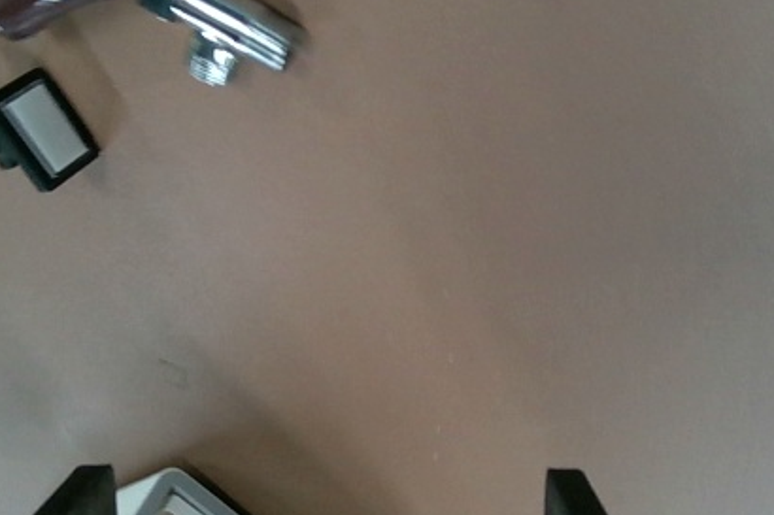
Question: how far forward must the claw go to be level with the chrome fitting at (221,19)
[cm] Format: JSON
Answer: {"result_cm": 10.9}

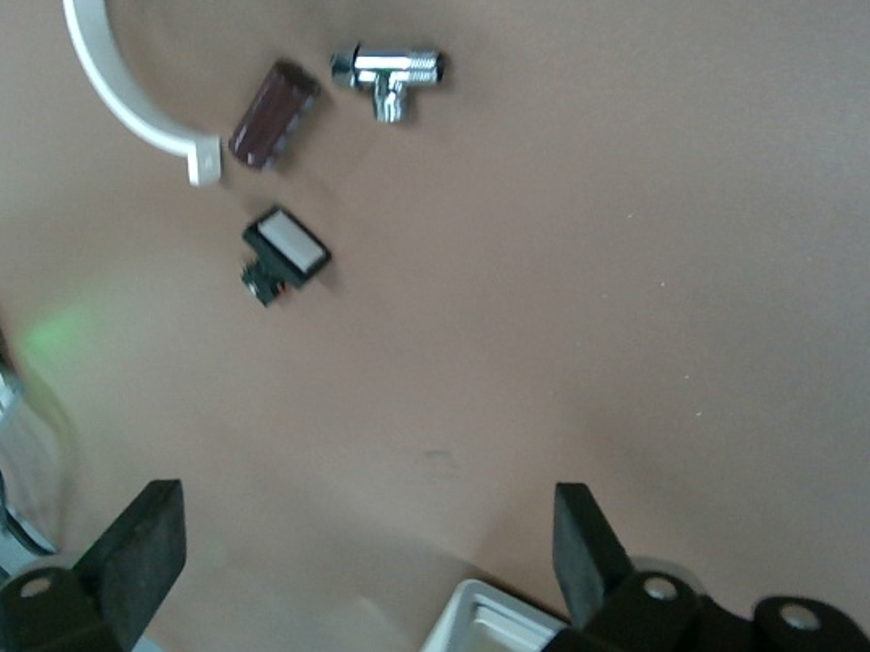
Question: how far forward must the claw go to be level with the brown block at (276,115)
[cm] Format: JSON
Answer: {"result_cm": 20.0}

